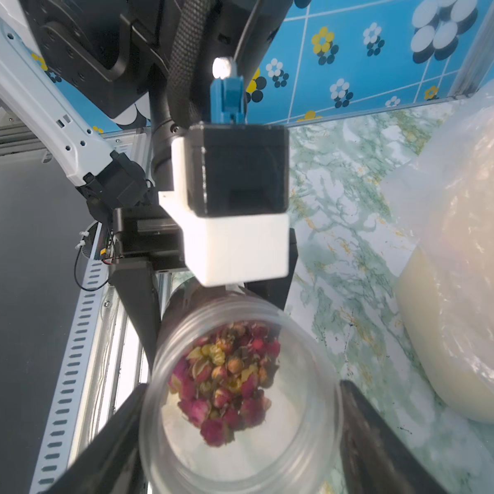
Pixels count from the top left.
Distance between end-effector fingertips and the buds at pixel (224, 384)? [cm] 2.8 cm
